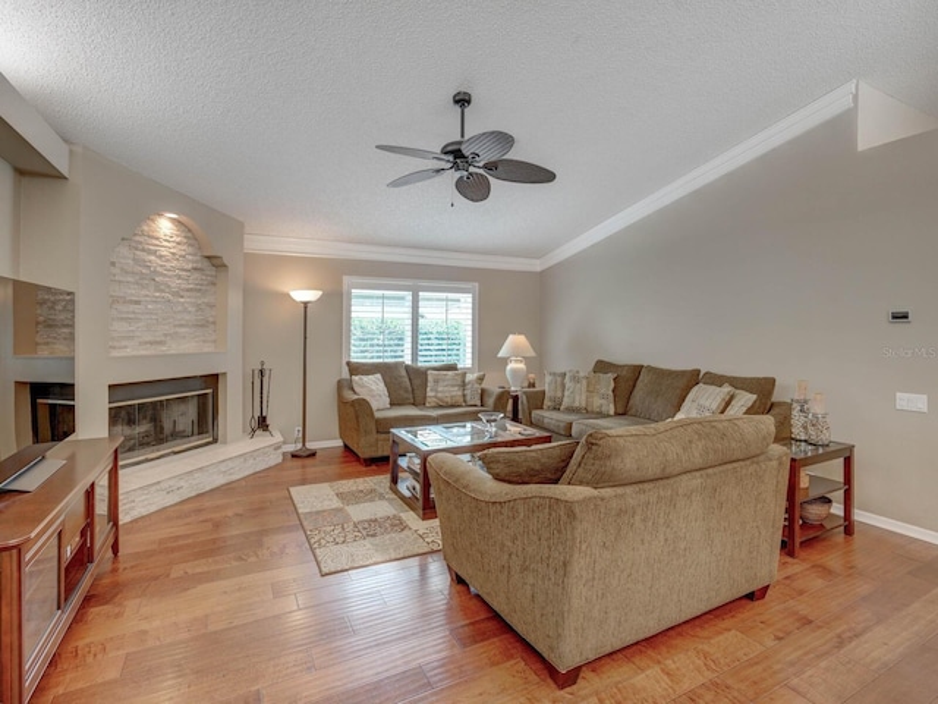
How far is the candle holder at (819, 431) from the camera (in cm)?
304.3
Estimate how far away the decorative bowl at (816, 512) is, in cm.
295.7
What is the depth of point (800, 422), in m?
3.15
